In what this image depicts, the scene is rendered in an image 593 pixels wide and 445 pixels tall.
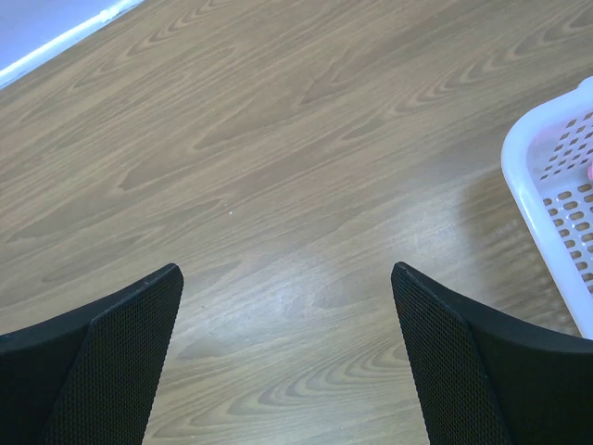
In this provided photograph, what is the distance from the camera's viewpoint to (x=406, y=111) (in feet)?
1.163

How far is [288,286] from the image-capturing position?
1.181 feet

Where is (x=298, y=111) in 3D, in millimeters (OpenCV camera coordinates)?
(0, -120, 387)

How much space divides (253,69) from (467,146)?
24.4cm

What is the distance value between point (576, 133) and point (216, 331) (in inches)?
13.70

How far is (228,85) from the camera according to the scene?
418 mm

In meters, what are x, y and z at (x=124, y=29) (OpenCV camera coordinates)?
(-0.233, -0.261, 0.480)

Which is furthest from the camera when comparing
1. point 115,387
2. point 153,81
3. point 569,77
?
point 153,81

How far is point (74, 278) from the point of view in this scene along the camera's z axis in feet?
1.433

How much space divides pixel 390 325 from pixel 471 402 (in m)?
0.255

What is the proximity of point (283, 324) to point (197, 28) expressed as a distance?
368 mm

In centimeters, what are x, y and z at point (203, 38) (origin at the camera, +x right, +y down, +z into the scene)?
(-11.7, -22.7, 44.0)

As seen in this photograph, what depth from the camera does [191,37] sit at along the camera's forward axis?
0.445 metres

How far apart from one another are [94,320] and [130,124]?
421mm

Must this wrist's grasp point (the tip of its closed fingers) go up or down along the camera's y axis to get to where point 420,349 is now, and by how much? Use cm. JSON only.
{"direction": "down", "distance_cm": 2.1}

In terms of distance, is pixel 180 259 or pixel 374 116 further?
pixel 180 259

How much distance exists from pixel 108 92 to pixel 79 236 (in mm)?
191

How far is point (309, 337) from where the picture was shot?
346mm

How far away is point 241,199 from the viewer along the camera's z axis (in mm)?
390

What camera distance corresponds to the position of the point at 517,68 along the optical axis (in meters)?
0.332

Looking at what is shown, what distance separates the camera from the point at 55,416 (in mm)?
74

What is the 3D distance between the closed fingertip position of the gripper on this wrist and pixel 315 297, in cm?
20.9

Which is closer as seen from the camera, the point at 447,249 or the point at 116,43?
the point at 447,249

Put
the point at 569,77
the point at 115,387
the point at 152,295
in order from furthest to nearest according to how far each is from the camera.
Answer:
the point at 569,77
the point at 152,295
the point at 115,387

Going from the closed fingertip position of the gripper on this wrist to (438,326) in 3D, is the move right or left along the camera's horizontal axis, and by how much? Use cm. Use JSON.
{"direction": "right", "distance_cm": 4.5}

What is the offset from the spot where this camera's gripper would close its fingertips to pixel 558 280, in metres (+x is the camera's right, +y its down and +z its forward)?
(0.154, 0.012, 0.056)

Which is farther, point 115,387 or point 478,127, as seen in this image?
point 478,127
